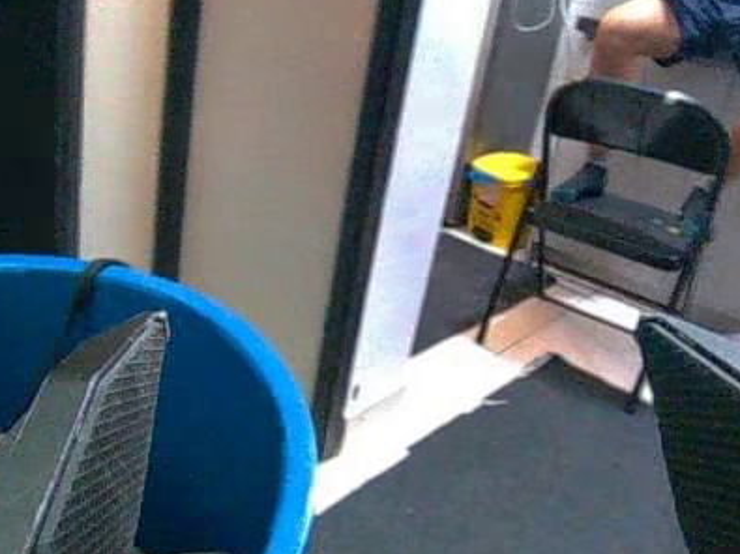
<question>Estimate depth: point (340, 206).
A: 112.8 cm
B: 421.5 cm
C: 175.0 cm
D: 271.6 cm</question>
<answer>A: 112.8 cm</answer>
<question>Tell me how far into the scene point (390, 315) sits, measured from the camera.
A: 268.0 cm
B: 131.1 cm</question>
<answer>B: 131.1 cm</answer>
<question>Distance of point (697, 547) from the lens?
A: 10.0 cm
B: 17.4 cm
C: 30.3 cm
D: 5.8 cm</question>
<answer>A: 10.0 cm</answer>
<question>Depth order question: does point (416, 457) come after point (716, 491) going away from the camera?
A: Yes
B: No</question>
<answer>A: Yes</answer>
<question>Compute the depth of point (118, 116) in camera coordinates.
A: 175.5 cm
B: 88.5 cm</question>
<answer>B: 88.5 cm</answer>
